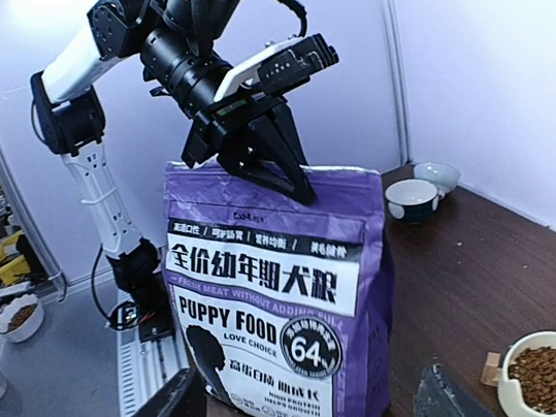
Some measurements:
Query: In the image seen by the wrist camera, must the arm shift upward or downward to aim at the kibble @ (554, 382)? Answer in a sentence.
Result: Per the wrist feed, pointing the jaws at the kibble @ (554, 382) needs a move down.
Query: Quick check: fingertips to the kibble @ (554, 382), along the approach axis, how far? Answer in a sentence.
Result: To be level with the kibble @ (554, 382), the gripper must still advance 12.1 cm.
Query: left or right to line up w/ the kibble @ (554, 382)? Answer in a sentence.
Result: To bring the tool in line with the kibble @ (554, 382), nudge it right.
